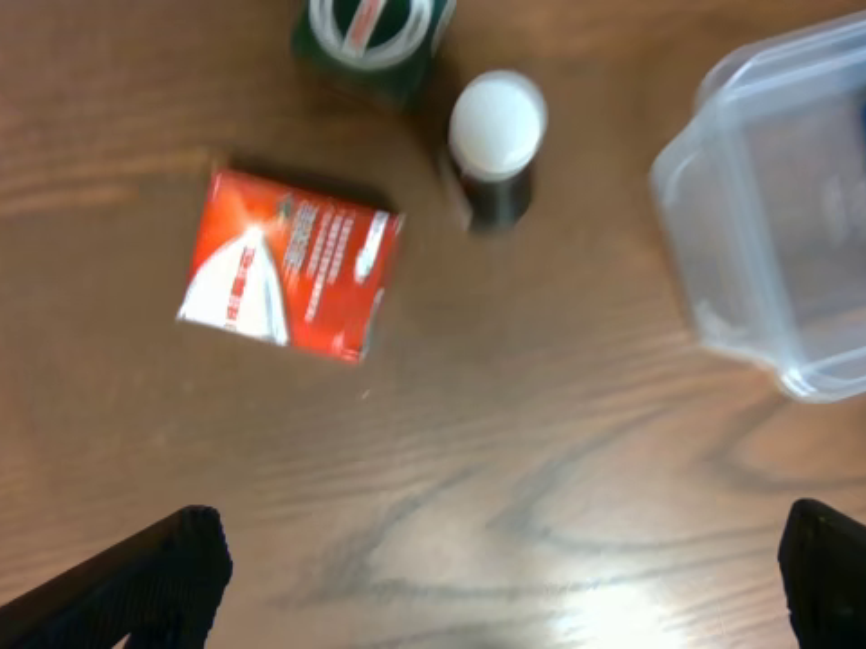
Between the small green box at (367, 38) and the white cap at (498, 110), what's the distance in millimetres? Answer in JSON.
Answer: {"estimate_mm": 121}
How wide must the gripper open to fit around the white cap in millimetres? Answer in JSON.
Answer: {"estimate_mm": 30}
